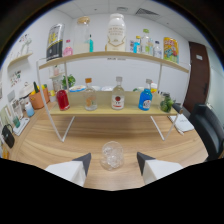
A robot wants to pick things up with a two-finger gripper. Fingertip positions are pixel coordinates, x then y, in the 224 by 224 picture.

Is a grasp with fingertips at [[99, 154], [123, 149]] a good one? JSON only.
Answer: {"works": true}

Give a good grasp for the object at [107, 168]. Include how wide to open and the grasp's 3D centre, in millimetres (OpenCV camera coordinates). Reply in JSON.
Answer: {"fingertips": [[99, 156], [126, 157]], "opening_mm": 89, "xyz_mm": [3, 144, 258]}

